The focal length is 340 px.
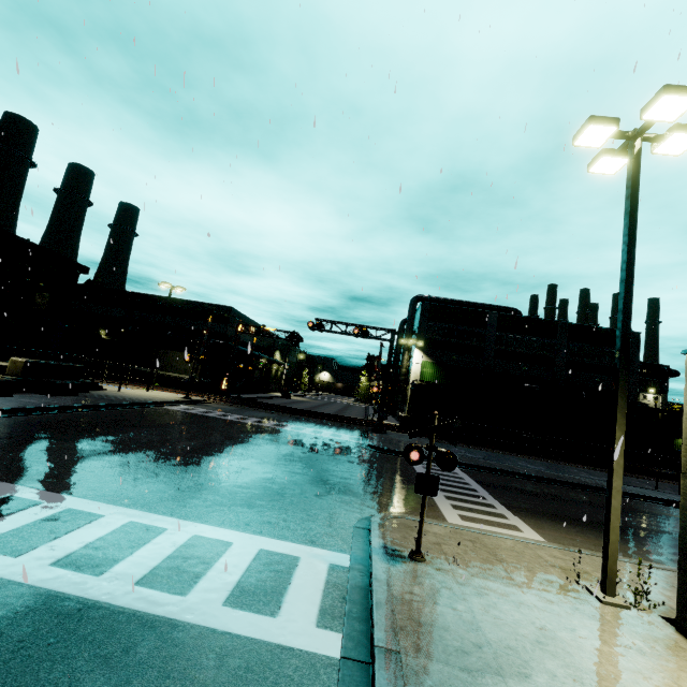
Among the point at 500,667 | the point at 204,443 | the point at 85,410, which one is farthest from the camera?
the point at 85,410

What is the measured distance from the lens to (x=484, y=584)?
21.1ft

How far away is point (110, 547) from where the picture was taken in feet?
19.8

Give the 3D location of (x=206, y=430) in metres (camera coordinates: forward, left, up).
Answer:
(18.31, 7.30, -4.66)

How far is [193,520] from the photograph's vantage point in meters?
7.66

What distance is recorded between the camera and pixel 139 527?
6.93 metres

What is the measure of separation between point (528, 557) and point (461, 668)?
4809 millimetres

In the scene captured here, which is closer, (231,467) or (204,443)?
(231,467)

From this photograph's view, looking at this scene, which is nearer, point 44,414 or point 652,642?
point 652,642

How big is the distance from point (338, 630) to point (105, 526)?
16.3ft

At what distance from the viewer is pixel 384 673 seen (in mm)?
3949

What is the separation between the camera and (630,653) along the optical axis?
201 inches

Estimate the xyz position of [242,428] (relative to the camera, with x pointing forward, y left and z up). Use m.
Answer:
(20.88, 6.16, -5.19)

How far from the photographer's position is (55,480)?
8562 mm

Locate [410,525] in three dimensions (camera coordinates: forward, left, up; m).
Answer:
(8.79, -1.72, -4.66)

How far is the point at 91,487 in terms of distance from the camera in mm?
8477

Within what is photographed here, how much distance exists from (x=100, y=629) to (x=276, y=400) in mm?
46805

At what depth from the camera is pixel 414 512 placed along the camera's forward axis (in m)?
10.7

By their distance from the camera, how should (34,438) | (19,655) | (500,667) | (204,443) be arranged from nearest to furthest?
(19,655) < (500,667) < (34,438) < (204,443)

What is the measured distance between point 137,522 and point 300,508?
3927 millimetres

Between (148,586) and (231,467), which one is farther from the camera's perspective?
(231,467)

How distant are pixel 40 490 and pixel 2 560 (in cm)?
318

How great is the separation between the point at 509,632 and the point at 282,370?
7134cm
